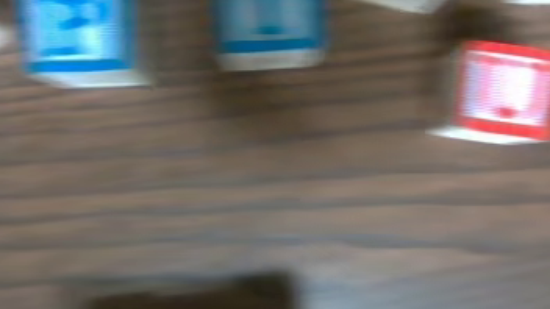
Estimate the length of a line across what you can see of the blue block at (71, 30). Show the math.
Actual size ≈ 3.5 cm
Edge pixels: (23, 33), (137, 27)
Size in the image = √((137 - 23)² + (33 - 27)²) = 114 px
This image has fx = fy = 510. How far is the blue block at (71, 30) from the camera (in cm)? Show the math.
Depth = focal length × actual size / size in the image = 510 × 3.5 / 114 = 15.7 cm
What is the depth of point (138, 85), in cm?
19.1
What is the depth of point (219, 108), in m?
0.195
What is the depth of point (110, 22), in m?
0.160
